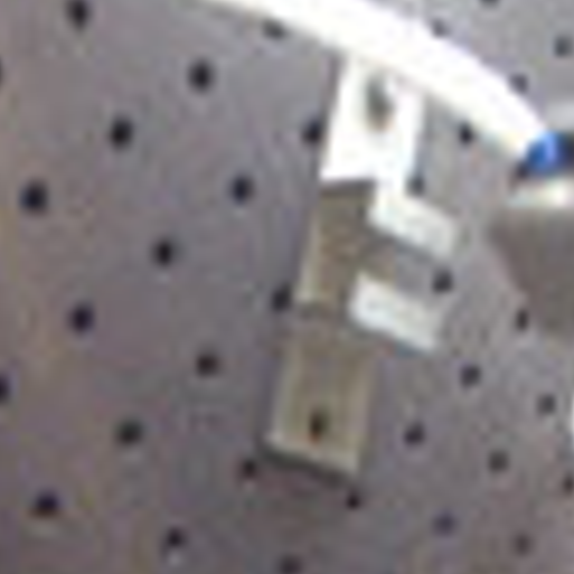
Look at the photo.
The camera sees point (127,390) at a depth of 24 cm.
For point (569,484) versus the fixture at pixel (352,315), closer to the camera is the fixture at pixel (352,315).
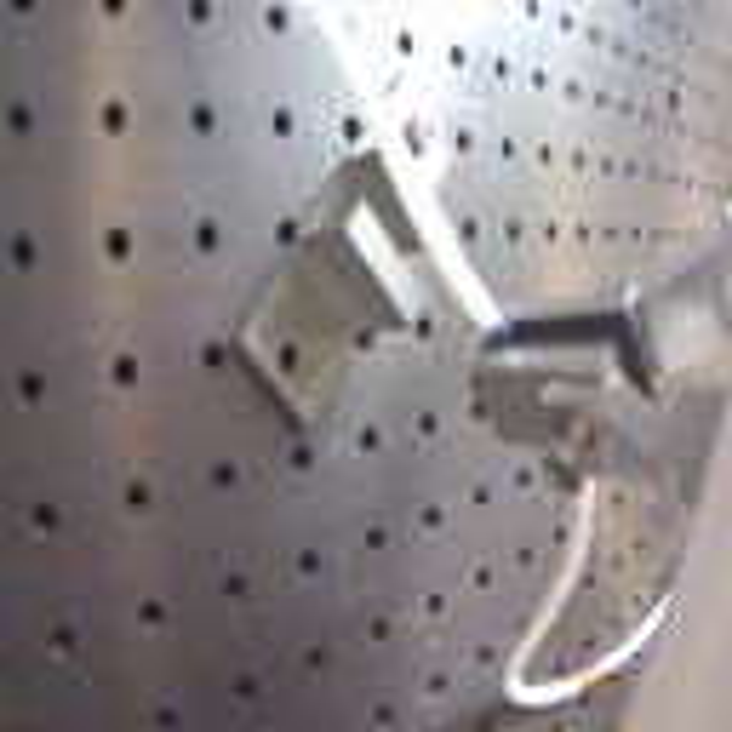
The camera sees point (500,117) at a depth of 22 cm.
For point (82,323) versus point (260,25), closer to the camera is point (82,323).
